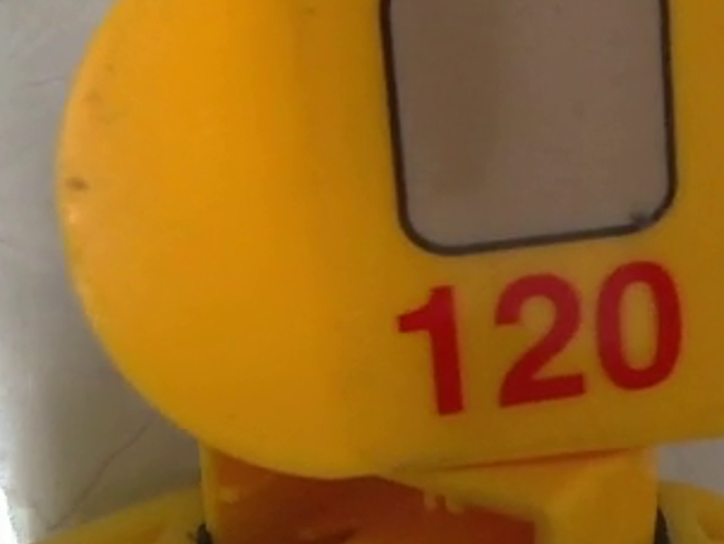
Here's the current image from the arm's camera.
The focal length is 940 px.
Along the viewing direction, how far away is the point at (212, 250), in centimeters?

5.8 centimeters or so.

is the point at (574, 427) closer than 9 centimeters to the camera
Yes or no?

yes

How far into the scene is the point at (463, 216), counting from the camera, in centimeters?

Roughly 5.9 centimeters.

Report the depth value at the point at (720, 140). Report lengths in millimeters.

59 millimeters.

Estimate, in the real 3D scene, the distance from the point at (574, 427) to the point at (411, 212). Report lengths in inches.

About 0.7 inches.

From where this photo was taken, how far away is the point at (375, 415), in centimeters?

I'd estimate 6.2 centimeters.

